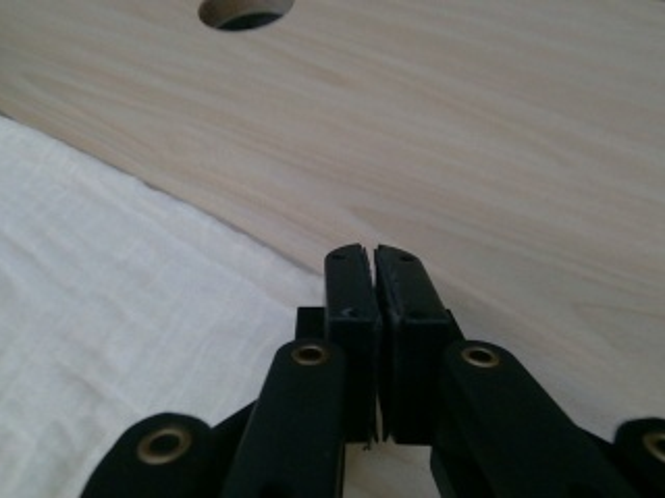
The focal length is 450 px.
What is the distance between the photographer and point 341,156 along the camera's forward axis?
16.7 cm

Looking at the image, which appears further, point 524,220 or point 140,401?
point 524,220

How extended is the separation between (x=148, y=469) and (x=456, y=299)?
10.1cm

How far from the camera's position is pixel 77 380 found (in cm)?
12.7

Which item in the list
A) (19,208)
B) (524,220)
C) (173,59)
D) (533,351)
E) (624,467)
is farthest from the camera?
(173,59)

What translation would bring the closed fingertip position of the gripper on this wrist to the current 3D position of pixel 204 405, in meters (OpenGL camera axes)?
(-0.041, -0.036, -0.009)

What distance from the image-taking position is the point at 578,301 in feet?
0.423

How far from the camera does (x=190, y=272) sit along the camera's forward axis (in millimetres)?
144

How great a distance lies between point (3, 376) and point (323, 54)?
171 millimetres

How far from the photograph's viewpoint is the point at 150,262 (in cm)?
14.8

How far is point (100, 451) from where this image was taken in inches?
4.58

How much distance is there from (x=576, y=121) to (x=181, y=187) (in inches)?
5.79

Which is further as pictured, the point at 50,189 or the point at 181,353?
the point at 50,189

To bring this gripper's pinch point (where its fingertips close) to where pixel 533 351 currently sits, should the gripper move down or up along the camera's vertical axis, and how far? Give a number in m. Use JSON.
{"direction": "down", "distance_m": 0.021}

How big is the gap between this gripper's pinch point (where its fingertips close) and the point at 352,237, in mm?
36

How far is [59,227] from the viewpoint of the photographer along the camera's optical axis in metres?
0.159

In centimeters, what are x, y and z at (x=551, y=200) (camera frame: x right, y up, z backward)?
(7.2, 1.6, -14.9)

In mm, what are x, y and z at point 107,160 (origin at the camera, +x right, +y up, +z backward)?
(-89, 35, -175)

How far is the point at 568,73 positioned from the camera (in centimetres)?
18.2

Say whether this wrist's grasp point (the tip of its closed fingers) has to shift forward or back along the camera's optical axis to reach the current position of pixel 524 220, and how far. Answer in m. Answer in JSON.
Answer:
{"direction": "forward", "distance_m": 0.033}

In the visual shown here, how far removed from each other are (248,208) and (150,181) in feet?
0.137

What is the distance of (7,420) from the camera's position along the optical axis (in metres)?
0.123

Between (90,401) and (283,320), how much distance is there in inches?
2.28

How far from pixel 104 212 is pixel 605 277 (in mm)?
165

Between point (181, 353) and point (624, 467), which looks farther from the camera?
point (181, 353)

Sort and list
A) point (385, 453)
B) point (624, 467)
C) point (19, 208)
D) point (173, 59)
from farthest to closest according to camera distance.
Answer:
1. point (173, 59)
2. point (19, 208)
3. point (385, 453)
4. point (624, 467)

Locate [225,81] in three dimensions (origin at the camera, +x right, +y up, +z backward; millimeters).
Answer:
(-47, 73, -196)
